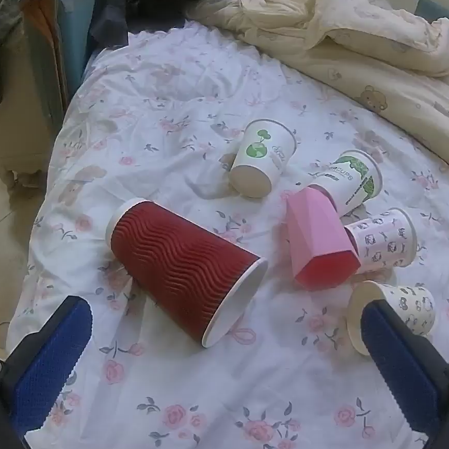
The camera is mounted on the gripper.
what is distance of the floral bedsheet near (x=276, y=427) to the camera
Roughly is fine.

around 212 millimetres

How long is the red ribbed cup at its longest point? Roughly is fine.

around 141 millimetres

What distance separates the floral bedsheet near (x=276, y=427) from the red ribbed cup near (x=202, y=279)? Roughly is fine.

around 140 millimetres

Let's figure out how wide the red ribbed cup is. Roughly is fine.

around 70 millimetres

